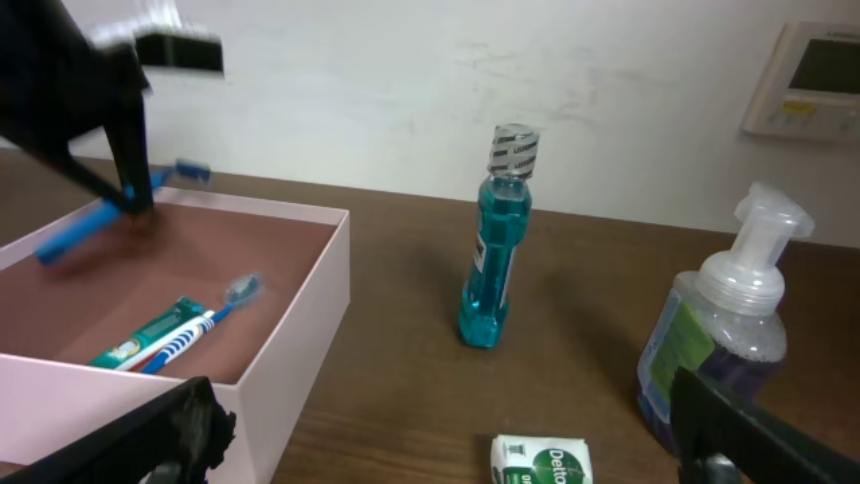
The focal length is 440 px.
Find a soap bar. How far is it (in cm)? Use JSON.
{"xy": [530, 459], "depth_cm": 24.1}
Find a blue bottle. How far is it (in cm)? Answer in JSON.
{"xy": [503, 192], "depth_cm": 30.0}
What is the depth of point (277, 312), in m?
0.38
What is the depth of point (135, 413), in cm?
7.3
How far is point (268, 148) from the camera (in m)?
0.62
